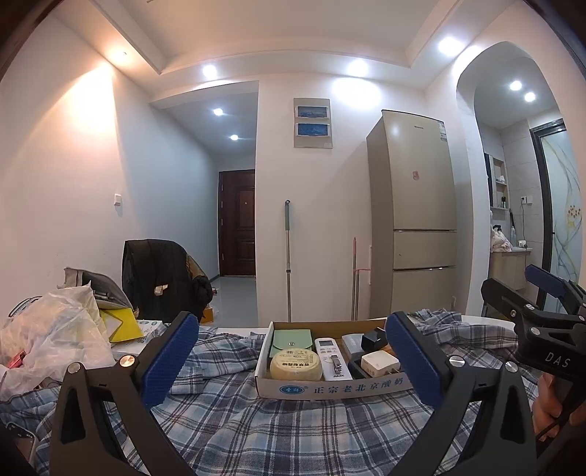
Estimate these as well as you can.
1. Please identify which of the fridge at (x=414, y=216) and the green pouch at (x=291, y=341) is nearest the camera.
the green pouch
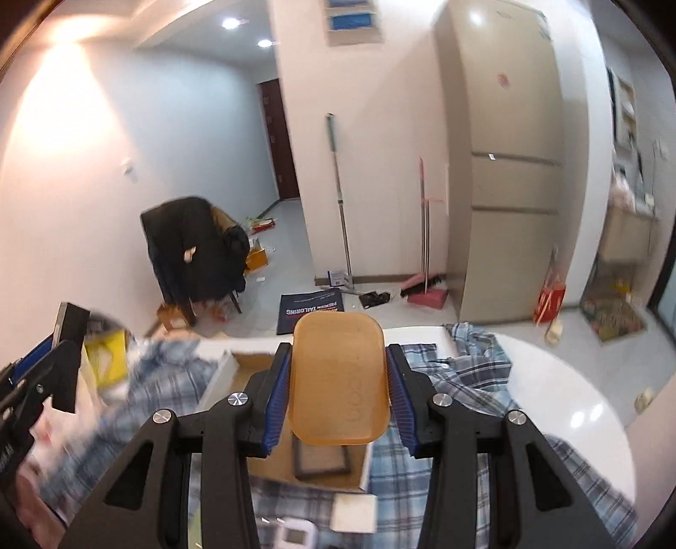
2. Please identify which of the translucent amber lid at (x=339, y=379) and the dark-framed palette at (x=322, y=459) is nearest the camera.
the translucent amber lid
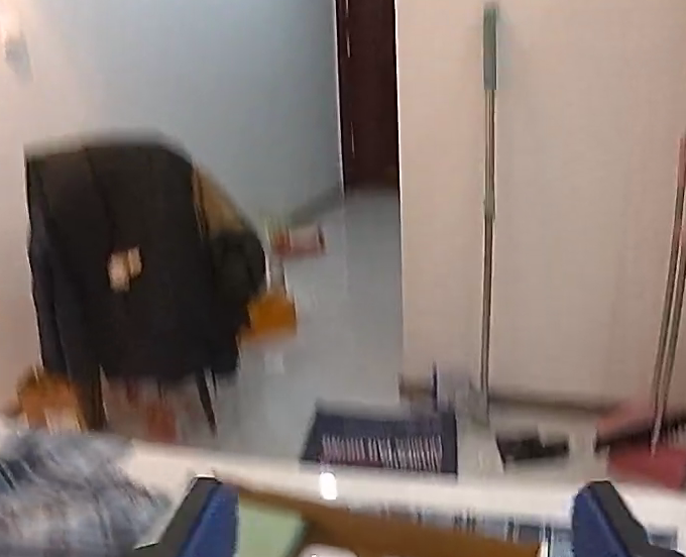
3. Please identify which of the point at (x=308, y=259) and the point at (x=636, y=28) is nearest the camera.
the point at (x=636, y=28)
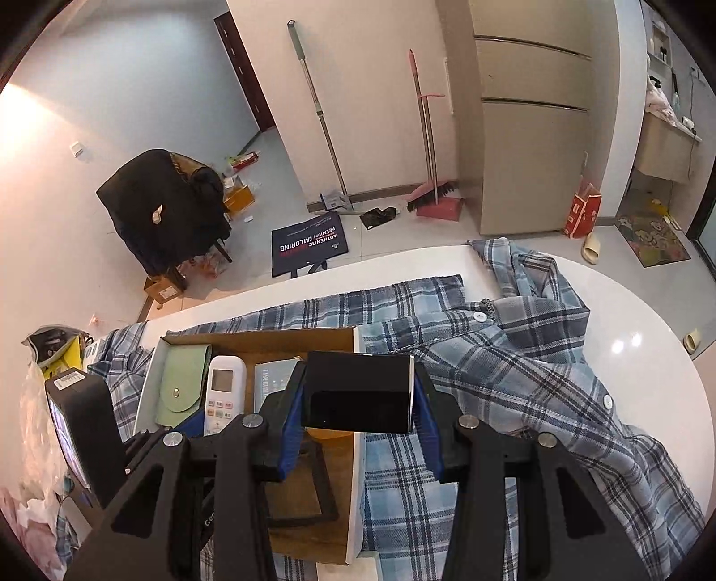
4. Please identify which of the point at (x=344, y=234) and the black box at (x=358, y=391) is nearest the camera.
the black box at (x=358, y=391)
